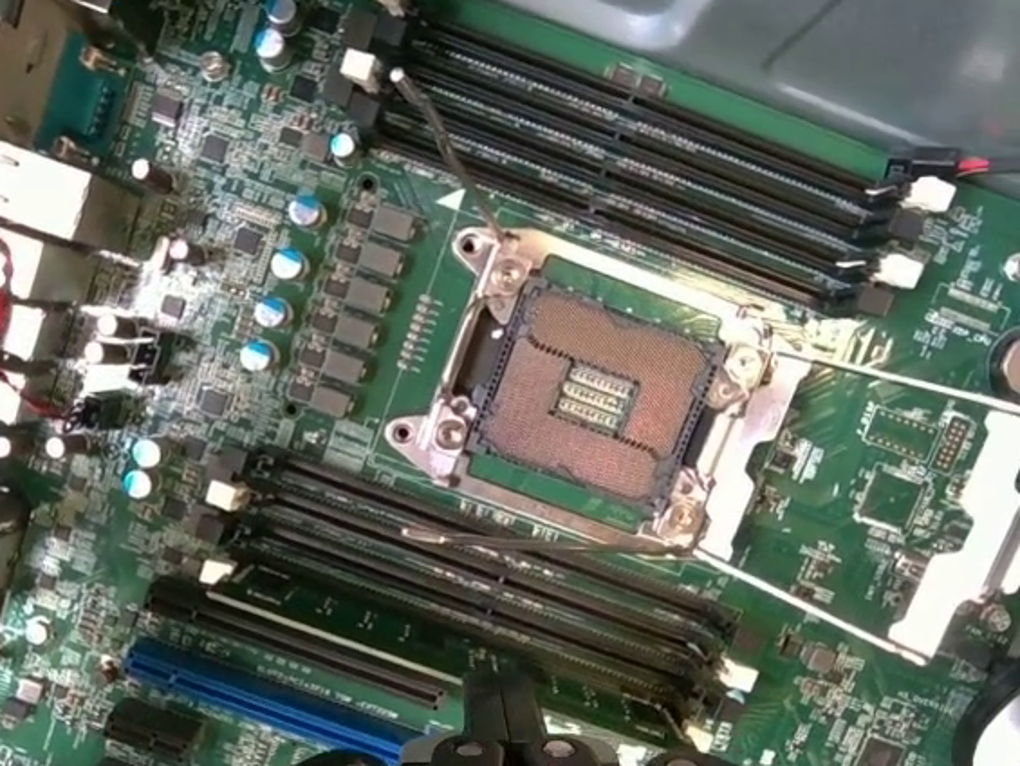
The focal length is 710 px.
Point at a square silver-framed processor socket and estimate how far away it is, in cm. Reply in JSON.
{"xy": [591, 394], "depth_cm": 20.2}
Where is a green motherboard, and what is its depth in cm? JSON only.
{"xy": [880, 512], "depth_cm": 20.5}
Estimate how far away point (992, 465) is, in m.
0.155
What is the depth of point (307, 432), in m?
0.205
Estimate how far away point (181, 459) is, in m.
0.206
